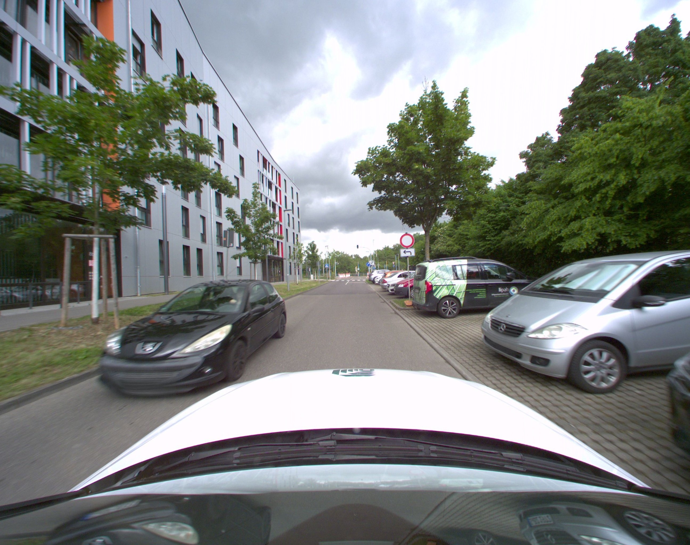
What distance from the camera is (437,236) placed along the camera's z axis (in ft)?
94.8

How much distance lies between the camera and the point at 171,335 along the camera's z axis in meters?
3.56

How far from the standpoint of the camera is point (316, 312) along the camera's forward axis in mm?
10103

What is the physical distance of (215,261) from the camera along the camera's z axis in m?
23.6

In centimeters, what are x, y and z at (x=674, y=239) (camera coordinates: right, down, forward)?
(1274, -121, 1013)

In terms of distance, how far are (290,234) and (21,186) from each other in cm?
4174

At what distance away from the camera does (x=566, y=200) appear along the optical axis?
14092 millimetres

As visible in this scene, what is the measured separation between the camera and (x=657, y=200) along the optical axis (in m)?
10.1

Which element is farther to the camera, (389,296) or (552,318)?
(389,296)

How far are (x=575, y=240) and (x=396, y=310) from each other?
7.15 meters

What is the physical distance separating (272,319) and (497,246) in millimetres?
18565

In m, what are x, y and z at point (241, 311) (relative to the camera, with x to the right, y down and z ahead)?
(-1.88, 0.69, 4.48)

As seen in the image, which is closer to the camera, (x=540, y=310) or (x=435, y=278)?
(x=540, y=310)

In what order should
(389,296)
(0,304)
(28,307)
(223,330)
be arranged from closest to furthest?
(223,330), (0,304), (28,307), (389,296)

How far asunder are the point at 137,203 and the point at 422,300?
28.4ft

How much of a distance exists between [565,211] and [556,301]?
34.2ft

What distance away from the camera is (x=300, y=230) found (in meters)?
52.8

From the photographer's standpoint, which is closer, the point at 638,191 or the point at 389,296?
the point at 638,191

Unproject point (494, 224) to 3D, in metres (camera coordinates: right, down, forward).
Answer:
(10.62, -3.34, 18.92)

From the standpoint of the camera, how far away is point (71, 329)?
17.8ft

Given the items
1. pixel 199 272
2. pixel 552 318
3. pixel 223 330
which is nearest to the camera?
pixel 552 318

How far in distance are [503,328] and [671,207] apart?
35.6ft

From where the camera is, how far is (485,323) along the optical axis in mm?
4338
